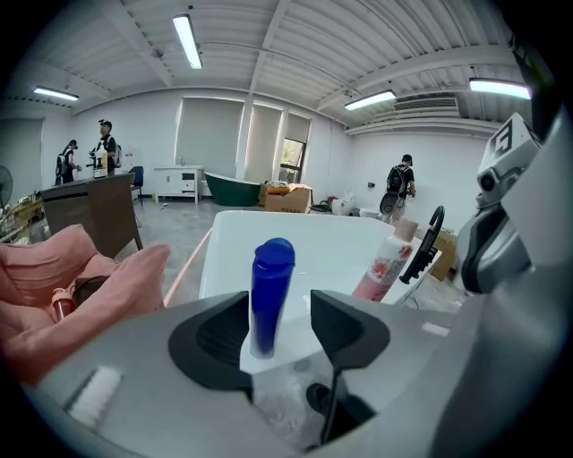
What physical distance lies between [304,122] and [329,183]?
2202 mm

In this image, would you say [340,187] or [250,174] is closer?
[250,174]

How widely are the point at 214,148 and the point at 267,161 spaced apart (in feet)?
4.874

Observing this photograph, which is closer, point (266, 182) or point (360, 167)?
point (266, 182)

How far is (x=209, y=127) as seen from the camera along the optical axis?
2.715 m

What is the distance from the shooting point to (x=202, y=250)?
129.2cm

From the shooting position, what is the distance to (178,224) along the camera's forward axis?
1712 mm

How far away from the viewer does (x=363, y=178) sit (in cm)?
382.4

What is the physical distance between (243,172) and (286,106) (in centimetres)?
231.1

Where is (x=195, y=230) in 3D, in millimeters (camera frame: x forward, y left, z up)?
(1676, 1248, -53)

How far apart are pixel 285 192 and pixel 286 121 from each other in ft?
8.399

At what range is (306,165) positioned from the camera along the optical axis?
4050 millimetres

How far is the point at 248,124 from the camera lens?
299.5 centimetres

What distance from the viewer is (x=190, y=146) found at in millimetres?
2713

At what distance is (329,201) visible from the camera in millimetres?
4451

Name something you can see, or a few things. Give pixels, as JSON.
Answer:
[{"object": "blue bottle", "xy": [269, 291]}]

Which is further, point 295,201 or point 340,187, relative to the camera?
point 340,187

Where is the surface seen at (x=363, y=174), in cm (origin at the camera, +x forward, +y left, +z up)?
(384.7, -249.9, 167.2)
